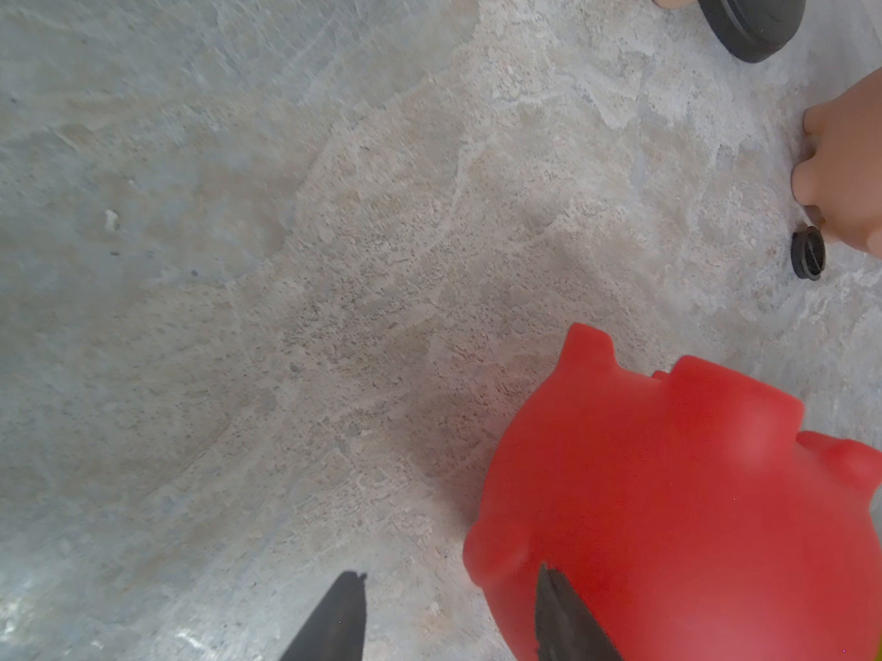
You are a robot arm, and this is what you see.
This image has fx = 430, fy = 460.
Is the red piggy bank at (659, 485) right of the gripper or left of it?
right

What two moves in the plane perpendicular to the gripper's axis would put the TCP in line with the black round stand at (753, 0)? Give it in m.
right: 0.171 meters, up: 0.138 meters

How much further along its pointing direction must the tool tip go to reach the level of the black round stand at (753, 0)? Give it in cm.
around 23.8 centimeters

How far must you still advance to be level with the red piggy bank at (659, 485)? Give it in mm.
around 12 millimeters

